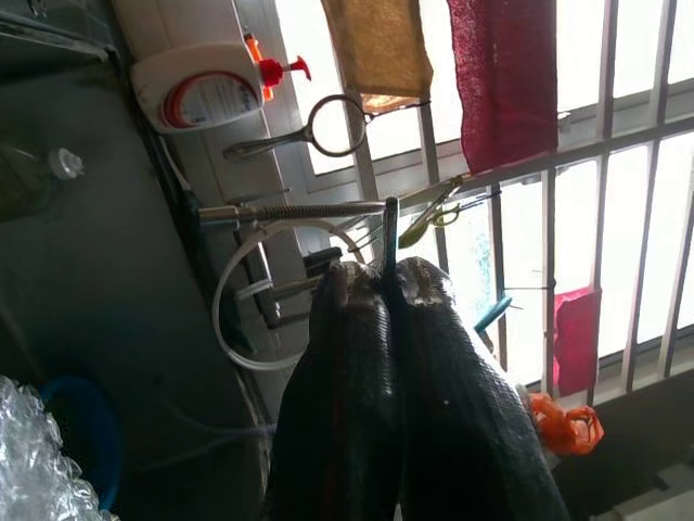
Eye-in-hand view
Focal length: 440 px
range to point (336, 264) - 4 inches
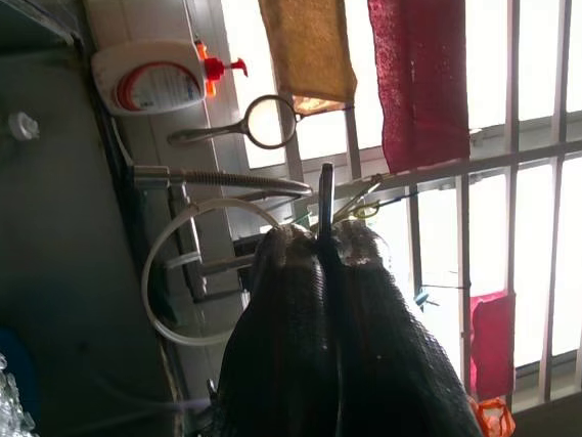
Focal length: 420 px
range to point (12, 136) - 17 inches
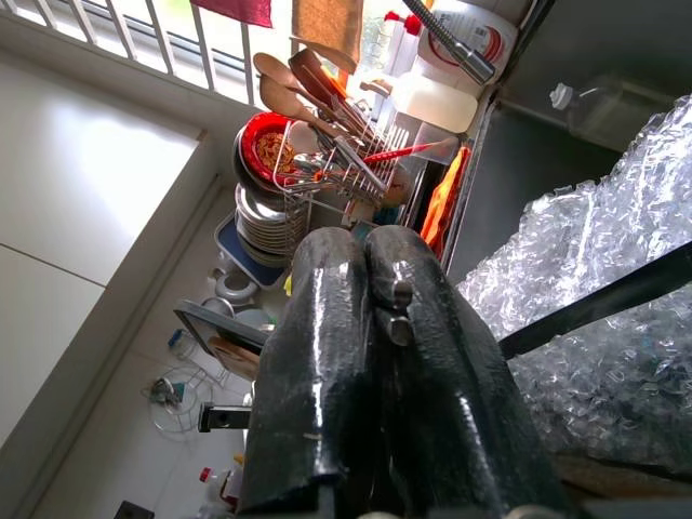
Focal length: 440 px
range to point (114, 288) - 41 inches
